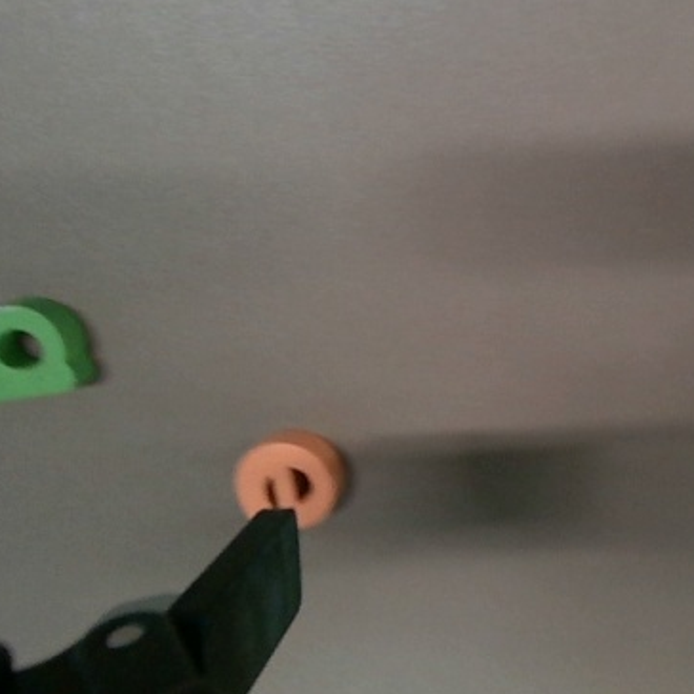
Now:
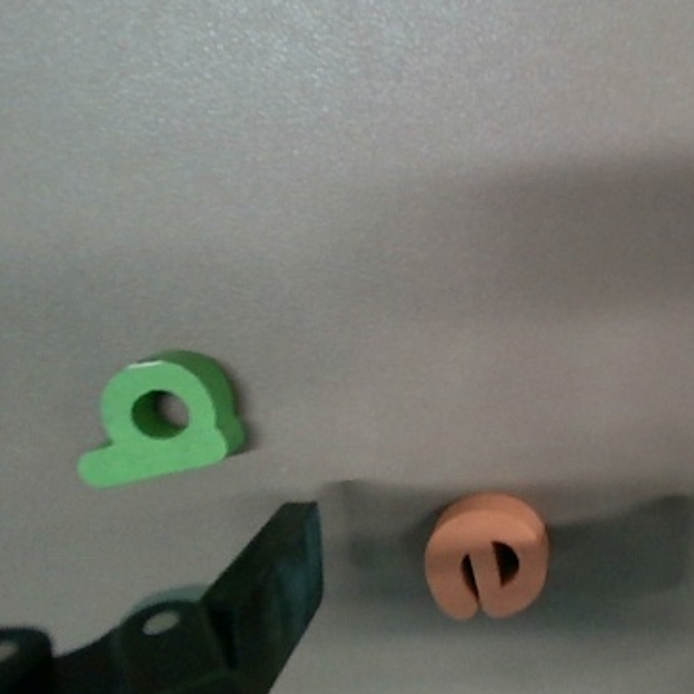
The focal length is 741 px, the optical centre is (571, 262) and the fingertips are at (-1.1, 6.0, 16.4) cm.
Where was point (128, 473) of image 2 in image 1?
out of view
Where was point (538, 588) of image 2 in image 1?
[326, 505]
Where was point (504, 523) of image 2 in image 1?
[299, 454]
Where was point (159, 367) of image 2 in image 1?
[18, 311]
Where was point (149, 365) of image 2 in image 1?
[10, 308]
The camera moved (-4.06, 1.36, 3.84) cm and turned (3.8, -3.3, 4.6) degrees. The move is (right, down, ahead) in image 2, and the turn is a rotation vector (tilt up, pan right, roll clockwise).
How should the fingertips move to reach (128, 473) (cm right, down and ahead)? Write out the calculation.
Same point in image 1: out of view, so can't triangulate
Depth by eye ≈ 15.0 cm
Right of the camera = (x − centre x) × depth / focal length = (128 − 571) × 15.0 / 741 = -9.0 cm
Down from the camera = (y − centre y) × depth / focal length = (473 − 262) × 15.0 / 741 = 4.3 cm
Offset = (right, down, depth) − fingertips = (-9.0, 4.3, 15.0) − (-1.1, 6.0, 16.4) = (-7.9, -1.7, -1.4) cm
Between the fingers? no
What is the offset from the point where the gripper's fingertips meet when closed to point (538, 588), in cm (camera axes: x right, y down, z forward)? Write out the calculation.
Same point in image 1: (326, 505)
Lens distortion: small
With the camera's turn undone = (326, 505) rotated by (-3.8, 3.3, -4.6) degrees = (389, 574)
Disparity in x = 389 − 538 = -149 px
Pixels from centre = 389 − 571 = -182 px
Depth = (focal length × move right − pixels from centre × move ahead) / disparity = (741 × (-4.06) − (-182) × 3.84) / (-149) = (-3008.46 − (-698.88)) / (-149) = -2309.58 / (-149) = 15.5 cm
Right of the camera = (x − centre x) × depth / focal length = (538 − 571) × 15.5 / 741 = -0.7 cm
Down from the camera = (y − centre y) × depth / focal length = (588 − 262) × 15.5 / 741 = 6.8 cm
Offset = (right, down, depth) − fingertips = (-0.7, 6.8, 15.5) − (-1.1, 6.0, 16.4) = (0.4, 0.8, -0.9) cm
Between the fingers? yes
